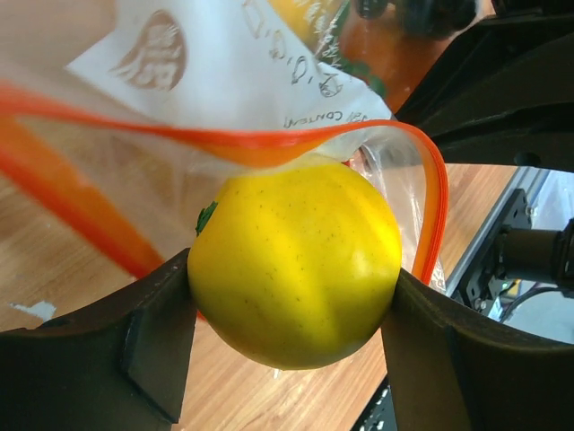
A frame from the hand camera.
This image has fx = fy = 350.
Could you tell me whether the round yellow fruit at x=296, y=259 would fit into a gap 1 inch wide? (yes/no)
No

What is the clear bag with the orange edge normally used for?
Holding or storing items

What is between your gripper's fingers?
A shiny round yellow object

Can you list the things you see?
I see a round yellow object, a clear plastic bag with an orange edge and some printing, a wooden surface, and black gripper and mechanical parts.

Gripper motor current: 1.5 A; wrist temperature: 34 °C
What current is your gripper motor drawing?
1.5 A

